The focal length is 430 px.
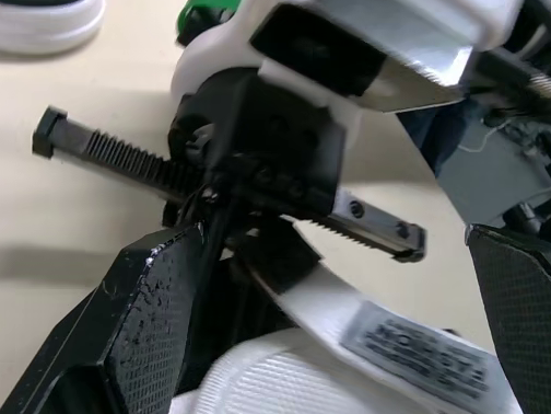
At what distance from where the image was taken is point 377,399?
0.364ft

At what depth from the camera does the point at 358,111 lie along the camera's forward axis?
0.12 metres

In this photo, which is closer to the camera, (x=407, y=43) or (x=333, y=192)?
(x=407, y=43)

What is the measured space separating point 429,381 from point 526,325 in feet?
0.10

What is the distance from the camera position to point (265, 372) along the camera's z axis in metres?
0.11

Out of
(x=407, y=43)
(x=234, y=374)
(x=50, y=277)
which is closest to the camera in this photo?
(x=407, y=43)

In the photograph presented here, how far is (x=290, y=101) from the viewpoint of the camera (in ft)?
0.38

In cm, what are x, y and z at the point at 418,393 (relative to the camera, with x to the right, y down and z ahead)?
(3.3, 4.3, 9.8)

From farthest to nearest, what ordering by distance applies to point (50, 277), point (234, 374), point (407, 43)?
point (50, 277) > point (234, 374) > point (407, 43)

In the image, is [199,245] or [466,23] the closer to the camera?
[466,23]

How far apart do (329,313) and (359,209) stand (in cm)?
3.6

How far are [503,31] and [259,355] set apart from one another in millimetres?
92

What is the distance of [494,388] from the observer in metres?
0.10

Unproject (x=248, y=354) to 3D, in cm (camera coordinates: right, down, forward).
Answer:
(-0.7, 3.8, 11.1)

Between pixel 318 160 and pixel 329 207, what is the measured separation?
0.043 feet

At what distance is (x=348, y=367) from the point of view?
0.369 feet

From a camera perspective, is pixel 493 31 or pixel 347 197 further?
pixel 347 197

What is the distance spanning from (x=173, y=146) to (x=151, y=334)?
0.08m

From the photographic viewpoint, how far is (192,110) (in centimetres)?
12.8

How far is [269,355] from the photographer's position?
0.11 metres

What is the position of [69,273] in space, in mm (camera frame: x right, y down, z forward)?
(-71, 23, 151)

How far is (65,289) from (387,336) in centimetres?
10.7

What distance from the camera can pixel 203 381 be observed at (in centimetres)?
10.6
